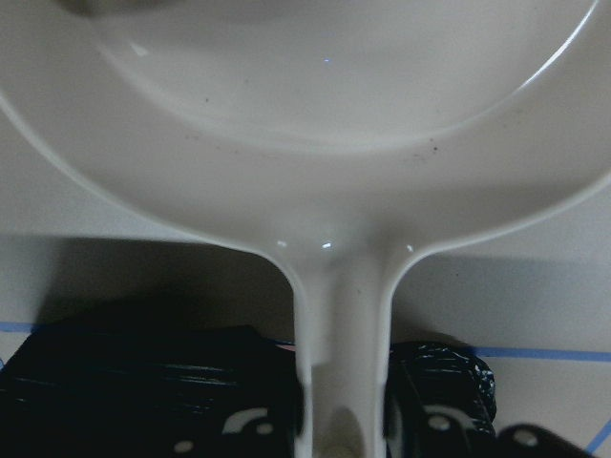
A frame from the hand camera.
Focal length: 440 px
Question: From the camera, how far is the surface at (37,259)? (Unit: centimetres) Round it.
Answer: 26 cm

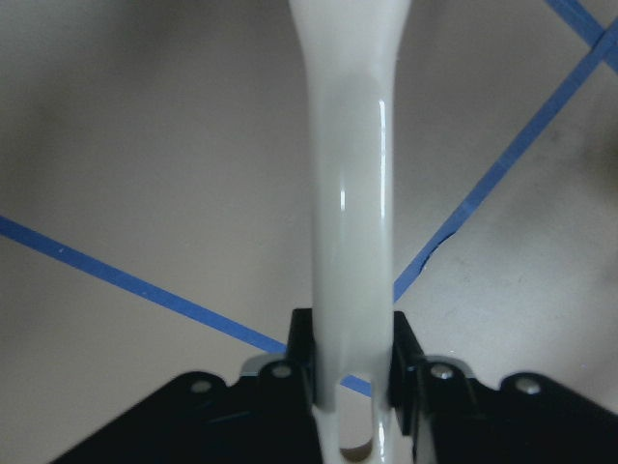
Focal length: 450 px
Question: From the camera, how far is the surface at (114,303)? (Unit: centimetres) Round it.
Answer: 25 cm

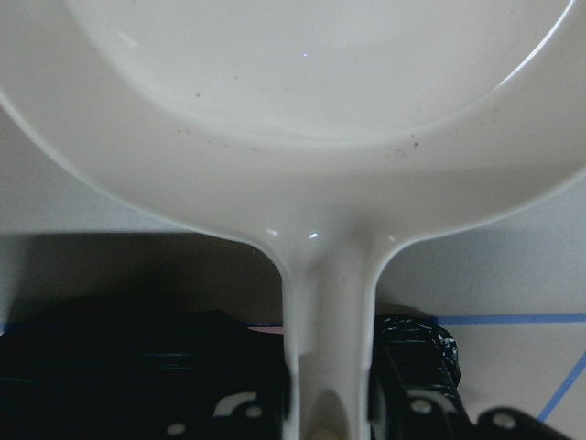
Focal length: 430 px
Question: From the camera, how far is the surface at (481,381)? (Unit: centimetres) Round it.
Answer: 34 cm

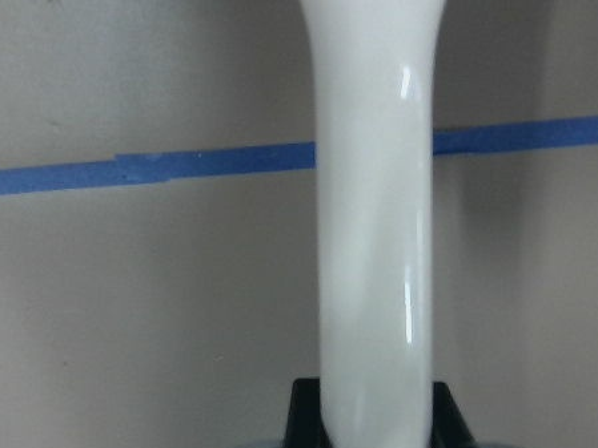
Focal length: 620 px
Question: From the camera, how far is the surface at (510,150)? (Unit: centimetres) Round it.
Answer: 21 cm

